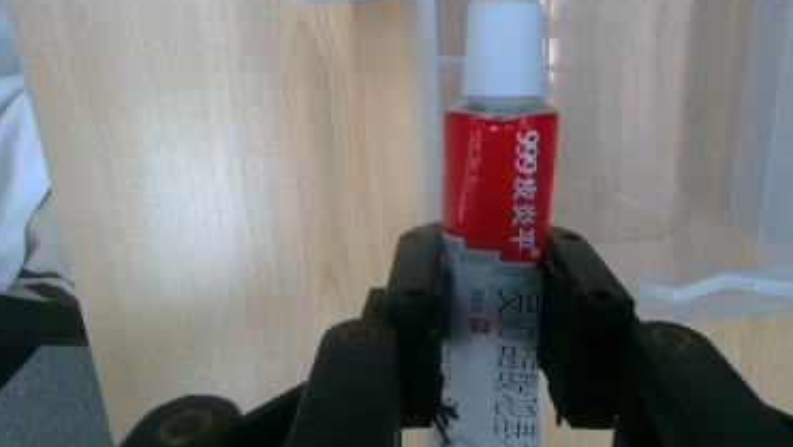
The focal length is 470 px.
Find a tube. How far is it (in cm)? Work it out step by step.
Location: (501, 131)
Endpoints: (445, 249), (544, 252)
Size in pixels = √((544 − 445)² + (252 − 249)²) = 99 px
Actual size ≈ 1.9 cm
Depth = focal length × actual size ÷ size in pixels = 470 × 1.9 ÷ 99 = 9.0 cm
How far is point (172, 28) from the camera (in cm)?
21.8
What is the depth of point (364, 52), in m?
0.235
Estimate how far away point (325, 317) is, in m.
0.264
